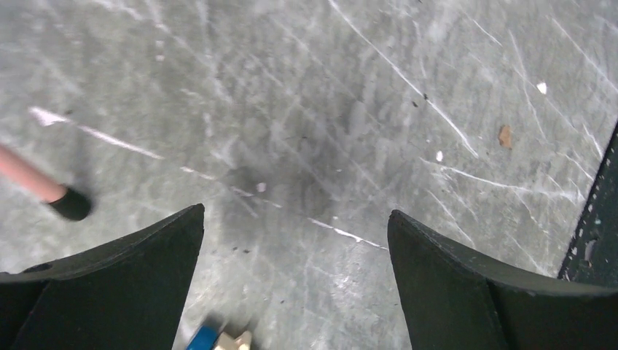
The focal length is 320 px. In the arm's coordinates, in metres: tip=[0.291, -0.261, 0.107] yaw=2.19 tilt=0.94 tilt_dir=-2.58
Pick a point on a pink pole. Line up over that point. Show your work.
Pink pole: pixel (18, 170)
Spot straight below the gripper: (291, 206)
Gap right in the picture ≈ -0.154 m
Gap up in the picture ≈ 0.021 m
Picture right, in the arm's axes = (cos(yaw), sin(yaw)) = (cos(2.19), sin(2.19)) = (-0.580, 0.814)
Picture up, in the arm's axes = (-sin(yaw), cos(yaw)) = (-0.814, -0.580)
Move = gap right · picture right + gap up · picture up = -0.154 · (-0.580, 0.814) + 0.021 · (-0.814, -0.580) = (0.072, -0.138) m
Goal = tip + move = (0.291, -0.261) + (0.072, -0.138) = (0.363, -0.399) m
Length of the move = √(0.072² + (-0.138)²) = 0.156 m
Lined up to begin with (within 0.02 m)? 0.156 ≥ 0.02, so no
